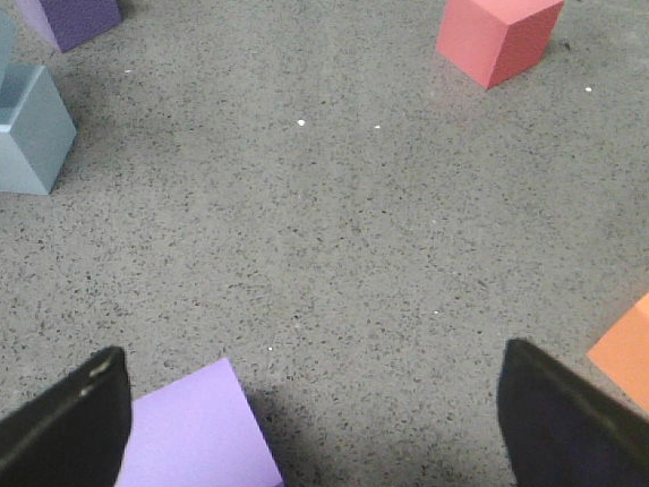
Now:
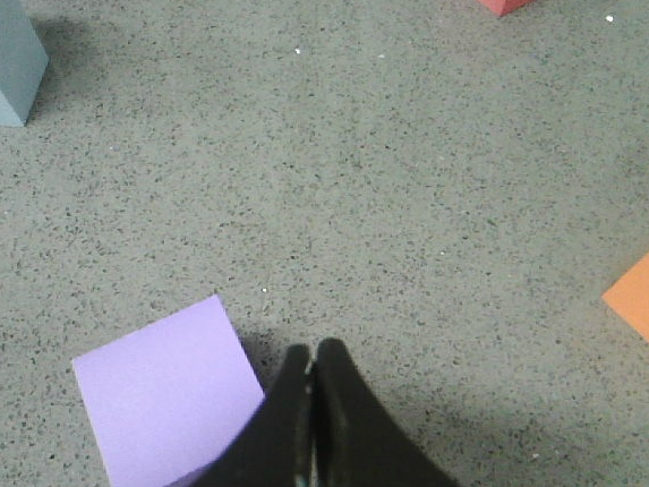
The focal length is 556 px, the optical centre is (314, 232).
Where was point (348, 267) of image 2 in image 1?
[348, 326]
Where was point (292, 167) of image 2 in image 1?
[296, 230]
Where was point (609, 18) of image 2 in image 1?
[589, 89]
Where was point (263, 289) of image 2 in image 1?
[269, 347]
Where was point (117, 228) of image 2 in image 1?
[133, 290]
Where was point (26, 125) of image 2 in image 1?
[51, 193]
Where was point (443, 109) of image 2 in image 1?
[435, 176]
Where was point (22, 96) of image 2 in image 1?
[48, 168]
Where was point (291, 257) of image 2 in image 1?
[295, 317]
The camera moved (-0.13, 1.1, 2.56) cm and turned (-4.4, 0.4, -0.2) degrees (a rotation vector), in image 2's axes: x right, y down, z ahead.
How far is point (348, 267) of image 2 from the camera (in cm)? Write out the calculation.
Match in image 1: (348, 326)
Lens distortion: small
Without the rotation = (348, 326) rotated by (4.4, -0.4, 0.2) degrees = (344, 283)
Disparity in y = 283 - 267 = 16 px
Pixels from centre = 283 - 232 = 51 px
Depth = (focal length × move down - pixels from centre × move ahead) / disparity = (556 × 1.1 - 51 × 2.56) / 16 = (611.6 - 130.56) / 16 = 481.04 / 16 = 30.1 cm
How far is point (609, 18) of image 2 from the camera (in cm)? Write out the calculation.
Match in image 1: (589, 89)
Lens distortion: small
Without the rotation = (589, 89) rotated by (4.4, -0.4, 0.2) degrees = (591, 44)
Disparity in y = 44 - 18 = 26 px
Pixels from centre = 44 - 232 = -188 px
Depth = (focal length × move down - pixels from centre × move ahead) / disparity = (556 × 1.1 - (-188) × 2.56) / 26 = (611.6 - (-481.28)) / 26 = 1092.88 / 26 = 42.0 cm
